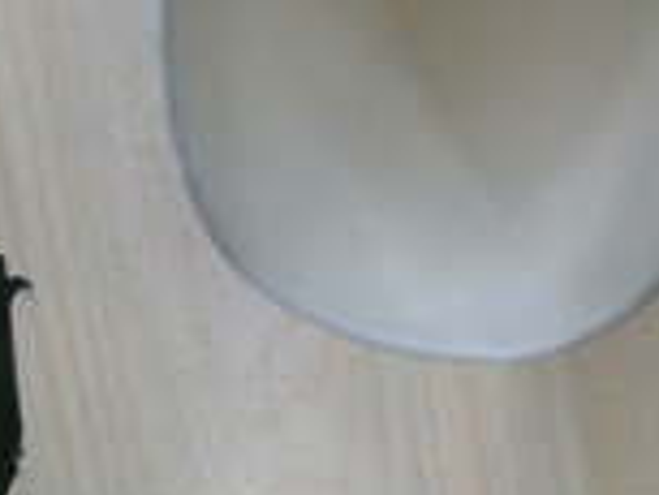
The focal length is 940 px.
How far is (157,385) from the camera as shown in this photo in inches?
8.57

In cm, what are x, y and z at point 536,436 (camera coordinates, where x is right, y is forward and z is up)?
(4.4, 20.1, -4.0)

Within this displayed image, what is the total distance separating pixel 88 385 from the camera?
0.725 ft

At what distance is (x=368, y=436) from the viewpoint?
20.9 centimetres

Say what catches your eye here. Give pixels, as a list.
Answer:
- cup (463, 45)

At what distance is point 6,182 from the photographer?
0.734 ft

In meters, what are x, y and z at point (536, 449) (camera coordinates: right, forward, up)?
(0.044, 0.202, -0.043)

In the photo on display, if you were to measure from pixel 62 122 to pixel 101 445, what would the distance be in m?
0.077

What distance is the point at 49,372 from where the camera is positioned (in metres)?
0.223

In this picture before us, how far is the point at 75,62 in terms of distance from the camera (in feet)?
0.720

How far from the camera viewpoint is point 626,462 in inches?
7.79

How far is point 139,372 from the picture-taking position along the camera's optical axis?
0.717ft
